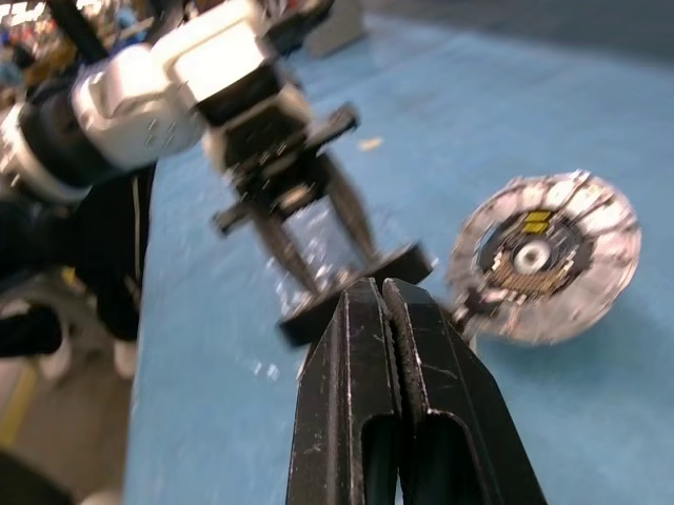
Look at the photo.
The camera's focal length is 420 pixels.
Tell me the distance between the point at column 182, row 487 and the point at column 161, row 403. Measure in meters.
Roughly 0.066 m.

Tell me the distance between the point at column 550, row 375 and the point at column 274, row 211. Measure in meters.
Roughly 0.164 m.

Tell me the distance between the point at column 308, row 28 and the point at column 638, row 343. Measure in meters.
Roughly 0.219 m.

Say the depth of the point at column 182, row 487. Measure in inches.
I'd say 8.8 in.

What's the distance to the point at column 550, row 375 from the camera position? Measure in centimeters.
Roughly 20.8 cm from the viewpoint.

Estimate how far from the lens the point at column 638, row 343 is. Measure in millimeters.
Approximately 206 mm.

